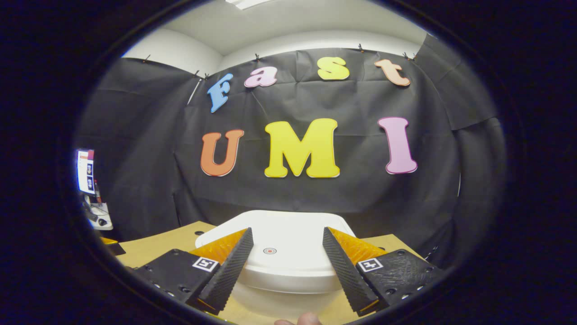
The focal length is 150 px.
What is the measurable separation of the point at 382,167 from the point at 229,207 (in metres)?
0.825

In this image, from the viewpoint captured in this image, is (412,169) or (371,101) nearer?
(412,169)

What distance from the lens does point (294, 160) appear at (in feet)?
2.228

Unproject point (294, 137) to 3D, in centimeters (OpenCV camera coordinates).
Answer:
(1.8, -16.6, 67.9)

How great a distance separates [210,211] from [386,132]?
3.640 ft

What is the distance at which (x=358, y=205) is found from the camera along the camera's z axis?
0.580 m

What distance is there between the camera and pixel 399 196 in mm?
520

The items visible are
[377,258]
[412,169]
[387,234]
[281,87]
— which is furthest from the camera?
[281,87]

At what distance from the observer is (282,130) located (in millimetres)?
696

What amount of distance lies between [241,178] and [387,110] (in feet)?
2.872

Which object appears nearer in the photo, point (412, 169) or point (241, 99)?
point (412, 169)

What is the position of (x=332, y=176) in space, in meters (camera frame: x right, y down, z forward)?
(0.187, 0.043, 0.629)

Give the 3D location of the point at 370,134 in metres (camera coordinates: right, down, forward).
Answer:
(0.374, -0.178, 0.582)

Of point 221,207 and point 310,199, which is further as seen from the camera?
point 221,207

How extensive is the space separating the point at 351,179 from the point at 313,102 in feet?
1.554

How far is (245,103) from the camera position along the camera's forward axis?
2.561 ft

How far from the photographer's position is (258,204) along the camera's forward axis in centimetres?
70.9

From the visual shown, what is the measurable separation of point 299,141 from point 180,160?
2.875 ft

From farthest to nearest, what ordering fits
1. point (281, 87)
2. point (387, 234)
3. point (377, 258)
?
point (281, 87)
point (387, 234)
point (377, 258)

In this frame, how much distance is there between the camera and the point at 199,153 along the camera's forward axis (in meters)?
0.822

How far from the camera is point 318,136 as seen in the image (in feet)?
2.131

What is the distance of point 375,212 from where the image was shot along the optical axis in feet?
1.825

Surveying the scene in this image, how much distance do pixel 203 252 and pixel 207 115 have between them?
3.515ft
